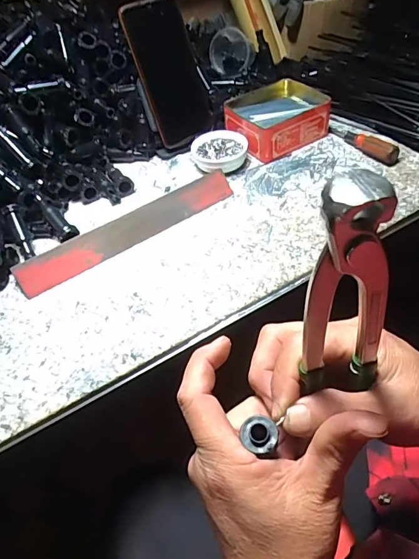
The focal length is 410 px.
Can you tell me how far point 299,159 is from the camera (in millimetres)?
546

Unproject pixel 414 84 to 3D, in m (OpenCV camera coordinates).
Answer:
(0.292, -0.278, 0.579)

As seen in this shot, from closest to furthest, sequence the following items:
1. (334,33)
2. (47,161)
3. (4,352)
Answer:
(4,352), (47,161), (334,33)

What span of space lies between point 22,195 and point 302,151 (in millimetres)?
358

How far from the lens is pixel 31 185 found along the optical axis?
1.651 ft

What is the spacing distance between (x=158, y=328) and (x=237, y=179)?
0.790ft

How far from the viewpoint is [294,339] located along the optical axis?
21.3cm

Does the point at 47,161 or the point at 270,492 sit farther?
the point at 47,161

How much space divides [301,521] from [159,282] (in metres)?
0.274

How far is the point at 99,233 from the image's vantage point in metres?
0.449

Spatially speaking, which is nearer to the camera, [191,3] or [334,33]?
[334,33]

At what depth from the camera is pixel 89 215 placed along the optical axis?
51.2cm

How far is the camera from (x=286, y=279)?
0.406 m

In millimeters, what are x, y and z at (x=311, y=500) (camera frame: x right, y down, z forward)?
(47, 102, 187)

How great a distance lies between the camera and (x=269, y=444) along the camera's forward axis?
0.638ft

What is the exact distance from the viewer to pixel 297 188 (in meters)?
0.502

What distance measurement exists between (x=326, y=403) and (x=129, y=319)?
0.771 feet

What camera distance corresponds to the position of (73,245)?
17.34 inches

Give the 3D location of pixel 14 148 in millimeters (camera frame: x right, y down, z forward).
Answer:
(-233, -156, 502)

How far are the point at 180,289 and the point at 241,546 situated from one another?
0.252m

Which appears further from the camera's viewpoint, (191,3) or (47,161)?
(191,3)

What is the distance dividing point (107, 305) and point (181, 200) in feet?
0.515

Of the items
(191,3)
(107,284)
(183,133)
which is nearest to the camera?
(107,284)
